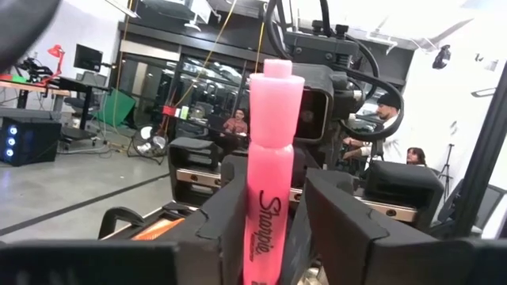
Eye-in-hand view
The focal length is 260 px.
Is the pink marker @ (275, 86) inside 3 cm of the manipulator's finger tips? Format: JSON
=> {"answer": false}
